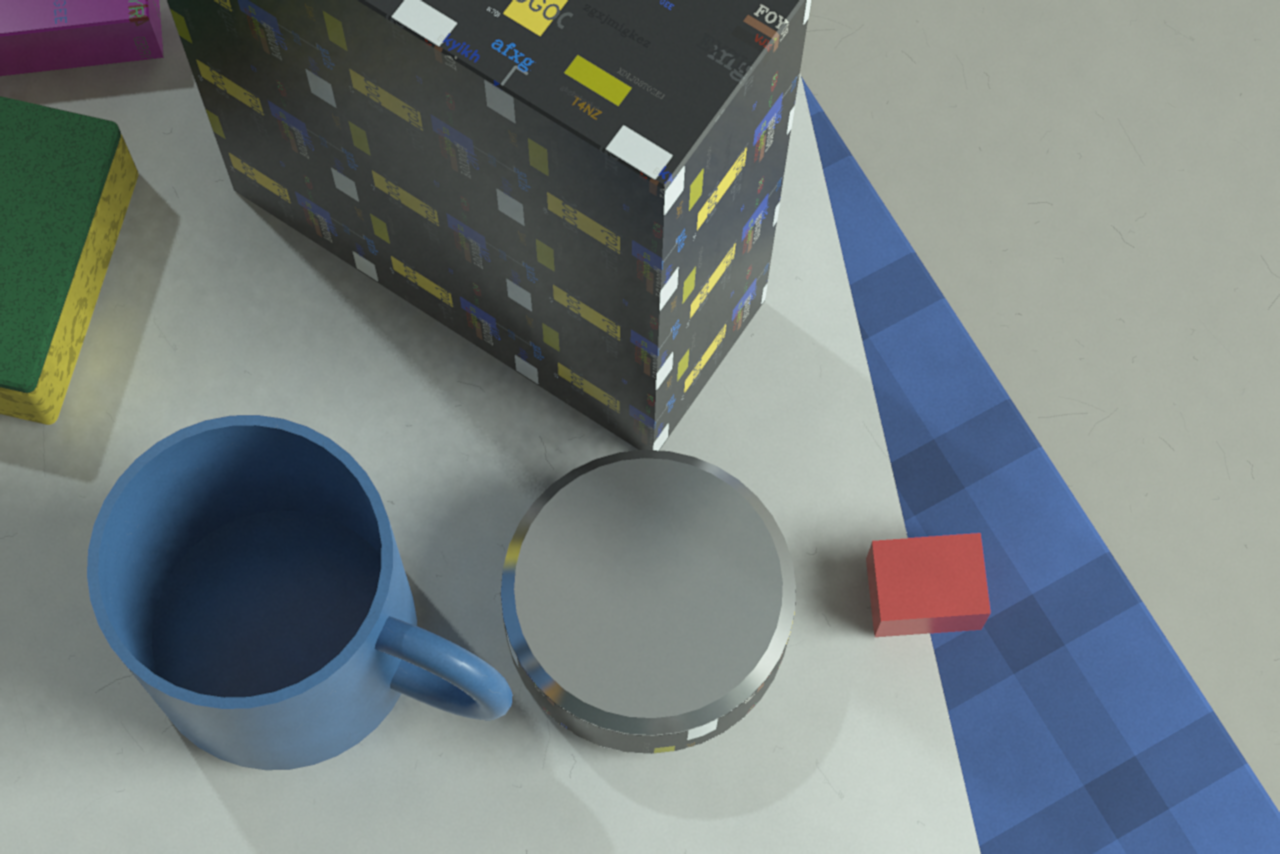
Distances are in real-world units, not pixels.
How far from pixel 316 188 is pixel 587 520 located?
0.127 m

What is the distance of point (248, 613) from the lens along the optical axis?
73.2 cm

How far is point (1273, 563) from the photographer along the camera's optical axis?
5.248ft

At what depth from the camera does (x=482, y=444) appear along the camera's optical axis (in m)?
0.754

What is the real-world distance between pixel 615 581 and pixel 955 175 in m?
1.032

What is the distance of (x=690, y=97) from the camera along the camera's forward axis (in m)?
0.571

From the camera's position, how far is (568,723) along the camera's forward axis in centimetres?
71.1

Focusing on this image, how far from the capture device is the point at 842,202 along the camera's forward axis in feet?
2.563

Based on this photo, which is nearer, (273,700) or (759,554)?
(273,700)

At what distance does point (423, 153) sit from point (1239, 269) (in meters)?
1.125

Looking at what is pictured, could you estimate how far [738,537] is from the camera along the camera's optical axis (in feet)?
2.324

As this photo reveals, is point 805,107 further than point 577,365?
Yes

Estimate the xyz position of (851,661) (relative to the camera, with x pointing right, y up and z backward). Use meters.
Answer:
(0.063, -0.070, -0.733)

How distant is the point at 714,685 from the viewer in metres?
0.694

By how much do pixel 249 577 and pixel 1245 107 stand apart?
1141 mm

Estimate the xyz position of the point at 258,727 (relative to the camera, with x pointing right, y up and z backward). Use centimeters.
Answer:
(-10.3, -8.1, -66.4)

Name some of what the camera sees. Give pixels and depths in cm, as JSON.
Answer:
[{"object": "can", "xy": [647, 601], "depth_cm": 70.2}]

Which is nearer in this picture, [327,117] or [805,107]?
[327,117]
